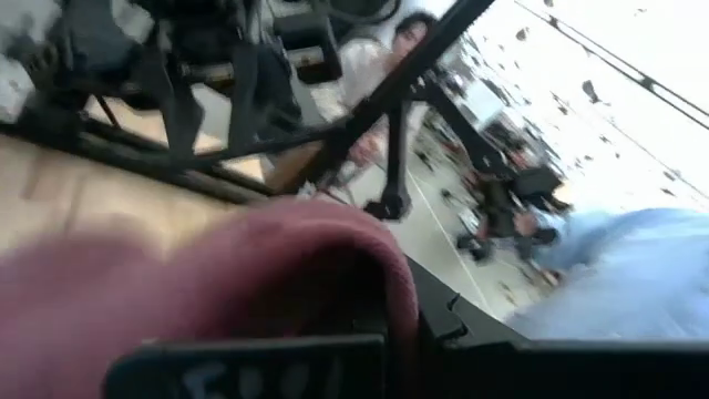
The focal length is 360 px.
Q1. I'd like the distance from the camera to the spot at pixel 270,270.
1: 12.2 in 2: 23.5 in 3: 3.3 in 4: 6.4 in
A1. 3

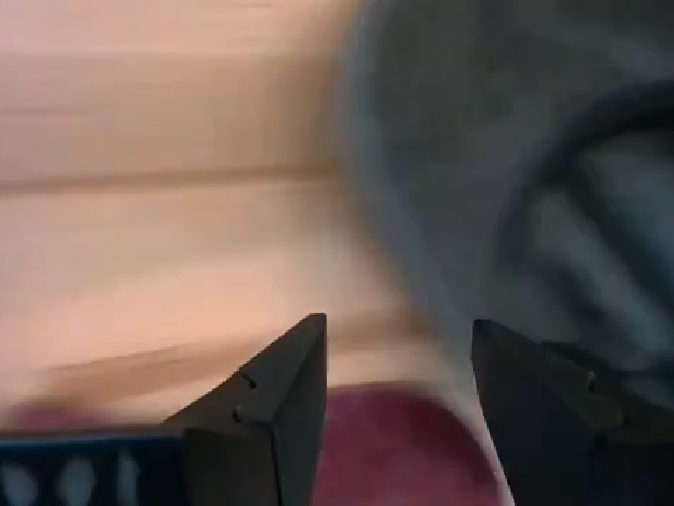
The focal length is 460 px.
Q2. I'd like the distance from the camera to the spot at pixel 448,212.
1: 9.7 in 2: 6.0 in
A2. 2

